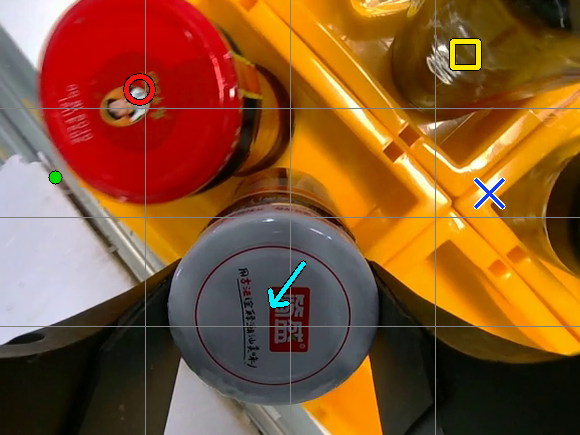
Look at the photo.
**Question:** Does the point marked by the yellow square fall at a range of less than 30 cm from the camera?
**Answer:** yes

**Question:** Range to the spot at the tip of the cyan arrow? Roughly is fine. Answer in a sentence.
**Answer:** The spot at the tip of the cyan arrow has a depth from the camera of 11 cm.

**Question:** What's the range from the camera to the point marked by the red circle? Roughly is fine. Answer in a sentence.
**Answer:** The camera depth at the point marked by the red circle is 12 cm.

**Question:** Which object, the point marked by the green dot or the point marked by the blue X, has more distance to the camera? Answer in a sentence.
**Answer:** Comparing how far the point marked by the green dot and the point marked by the blue X are from the camera, the farther is the point marked by the green dot.

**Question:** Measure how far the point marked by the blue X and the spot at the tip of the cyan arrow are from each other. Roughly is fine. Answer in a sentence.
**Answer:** Measured in 3D, the distance from the point marked by the blue X to the spot at the tip of the cyan arrow is 11 cm.

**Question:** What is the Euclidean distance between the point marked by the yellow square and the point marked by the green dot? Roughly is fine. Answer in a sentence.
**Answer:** The segment joining the point marked by the yellow square and the point marked by the green dot has a length of 27 cm.

